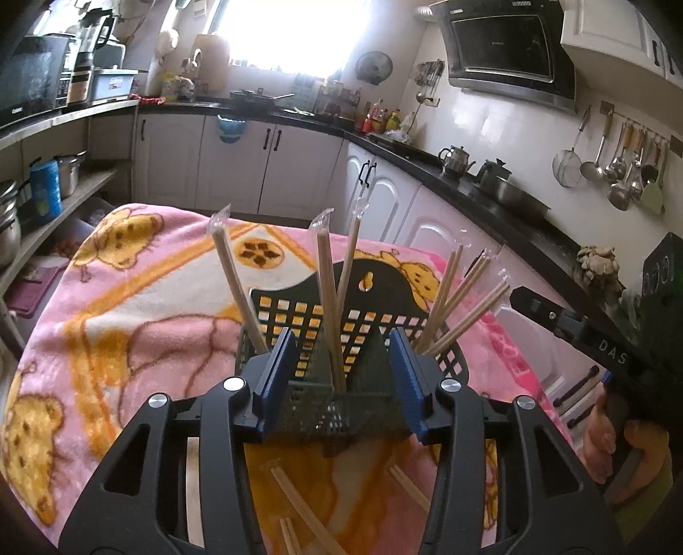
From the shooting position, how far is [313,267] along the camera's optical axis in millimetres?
450

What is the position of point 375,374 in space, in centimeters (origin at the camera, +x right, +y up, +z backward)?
(2.8, -8.4, -20.5)

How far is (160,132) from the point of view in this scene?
1.046m

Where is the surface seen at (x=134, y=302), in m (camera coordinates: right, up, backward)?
(-0.267, -0.039, -0.261)

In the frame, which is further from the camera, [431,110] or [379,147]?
[431,110]

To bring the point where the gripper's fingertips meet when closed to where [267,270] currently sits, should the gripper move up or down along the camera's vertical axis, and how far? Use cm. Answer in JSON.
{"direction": "up", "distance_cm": 3.8}

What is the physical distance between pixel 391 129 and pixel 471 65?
2.550 feet

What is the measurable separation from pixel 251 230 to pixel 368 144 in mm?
875

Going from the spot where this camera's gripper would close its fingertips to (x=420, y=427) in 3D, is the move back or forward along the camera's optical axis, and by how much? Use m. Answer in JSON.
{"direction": "back", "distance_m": 0.061}

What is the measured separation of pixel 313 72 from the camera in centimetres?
157.6

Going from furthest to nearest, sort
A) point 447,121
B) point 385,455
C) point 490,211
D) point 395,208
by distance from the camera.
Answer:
point 447,121 > point 395,208 > point 490,211 > point 385,455

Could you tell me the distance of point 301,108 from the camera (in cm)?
168.4

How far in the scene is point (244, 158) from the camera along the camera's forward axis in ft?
4.348

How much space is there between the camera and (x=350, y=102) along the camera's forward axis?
1.679 m

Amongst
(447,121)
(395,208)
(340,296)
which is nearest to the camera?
(340,296)

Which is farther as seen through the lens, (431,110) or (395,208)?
(431,110)

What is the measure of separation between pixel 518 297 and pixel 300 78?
6.724 feet

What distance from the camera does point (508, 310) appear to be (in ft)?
1.673

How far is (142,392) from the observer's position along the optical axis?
7.22 inches

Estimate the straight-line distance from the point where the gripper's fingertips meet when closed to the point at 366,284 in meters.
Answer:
0.086

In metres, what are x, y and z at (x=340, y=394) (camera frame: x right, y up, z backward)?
(-0.001, -0.082, -0.164)

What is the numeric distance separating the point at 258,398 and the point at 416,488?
0.751 feet

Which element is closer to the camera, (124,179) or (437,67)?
(124,179)

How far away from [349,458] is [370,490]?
4.0cm

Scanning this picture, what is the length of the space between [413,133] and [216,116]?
1.316m

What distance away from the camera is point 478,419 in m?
0.062

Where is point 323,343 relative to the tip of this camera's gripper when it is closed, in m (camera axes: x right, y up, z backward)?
(-0.013, -0.020, -0.066)
